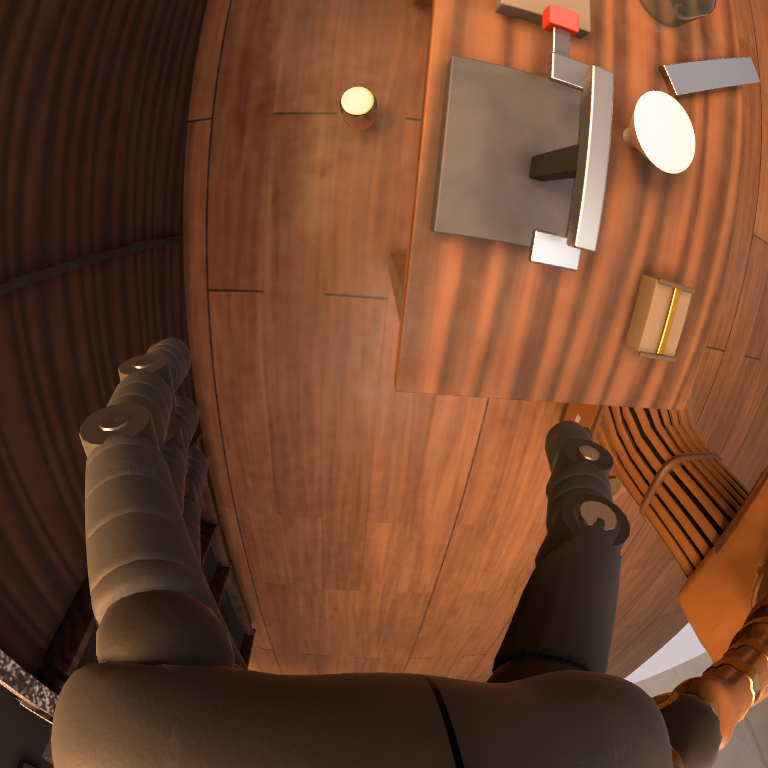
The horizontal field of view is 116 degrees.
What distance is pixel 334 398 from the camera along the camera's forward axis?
3.920ft

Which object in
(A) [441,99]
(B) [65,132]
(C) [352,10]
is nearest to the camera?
(A) [441,99]

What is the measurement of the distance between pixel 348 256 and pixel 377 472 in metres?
0.75

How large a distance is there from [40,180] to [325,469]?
1197 mm

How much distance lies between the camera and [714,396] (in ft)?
4.06

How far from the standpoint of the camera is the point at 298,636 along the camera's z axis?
1.90 metres

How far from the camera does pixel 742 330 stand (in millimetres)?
1100

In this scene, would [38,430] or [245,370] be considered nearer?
[38,430]

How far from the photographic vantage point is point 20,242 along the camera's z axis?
0.37 metres

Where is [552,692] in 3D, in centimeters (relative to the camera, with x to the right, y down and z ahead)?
(2.1, 3.8, 3.2)

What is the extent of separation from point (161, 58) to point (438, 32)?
83.8 centimetres

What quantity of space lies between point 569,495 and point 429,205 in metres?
0.28

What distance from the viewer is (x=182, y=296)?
1.01 meters

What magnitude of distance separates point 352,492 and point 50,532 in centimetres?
103.8

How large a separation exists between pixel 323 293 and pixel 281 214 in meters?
0.26

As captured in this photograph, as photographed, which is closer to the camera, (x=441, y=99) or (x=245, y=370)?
(x=441, y=99)

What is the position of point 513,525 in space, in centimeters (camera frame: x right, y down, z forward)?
(55.5, 60.7, 148.2)

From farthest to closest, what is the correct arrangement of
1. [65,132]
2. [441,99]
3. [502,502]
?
[502,502] > [65,132] > [441,99]

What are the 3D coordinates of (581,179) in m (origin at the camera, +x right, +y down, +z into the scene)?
(0.120, -0.124, 0.185)

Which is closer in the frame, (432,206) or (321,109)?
(432,206)

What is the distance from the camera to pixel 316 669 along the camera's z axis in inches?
84.91

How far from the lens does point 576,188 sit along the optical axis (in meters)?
0.19

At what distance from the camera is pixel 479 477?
135.3 cm
